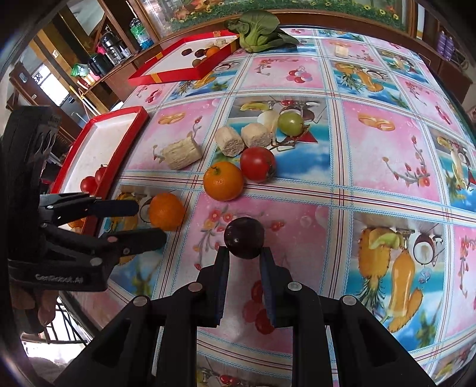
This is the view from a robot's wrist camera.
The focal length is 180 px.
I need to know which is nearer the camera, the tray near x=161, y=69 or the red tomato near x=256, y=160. the red tomato
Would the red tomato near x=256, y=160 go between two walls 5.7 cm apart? yep
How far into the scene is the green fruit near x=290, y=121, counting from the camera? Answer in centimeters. 16.3 cm
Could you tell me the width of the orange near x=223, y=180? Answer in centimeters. 3.4 cm
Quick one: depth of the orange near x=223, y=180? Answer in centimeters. 14.5 cm
